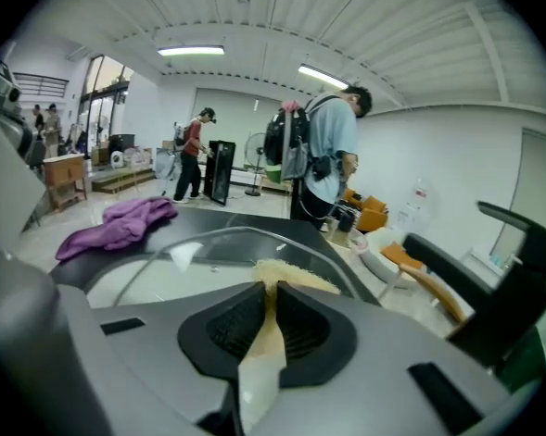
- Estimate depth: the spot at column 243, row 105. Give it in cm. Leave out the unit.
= 327.1
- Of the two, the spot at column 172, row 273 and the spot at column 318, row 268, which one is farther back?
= spot at column 318, row 268
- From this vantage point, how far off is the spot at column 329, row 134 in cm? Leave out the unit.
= 64.7
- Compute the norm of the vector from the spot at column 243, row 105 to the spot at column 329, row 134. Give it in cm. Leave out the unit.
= 394.0
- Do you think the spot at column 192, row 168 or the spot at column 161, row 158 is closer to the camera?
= spot at column 192, row 168
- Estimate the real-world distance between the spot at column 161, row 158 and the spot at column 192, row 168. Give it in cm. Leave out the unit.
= 184.0
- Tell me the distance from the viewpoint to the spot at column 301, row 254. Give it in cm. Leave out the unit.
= 26.7
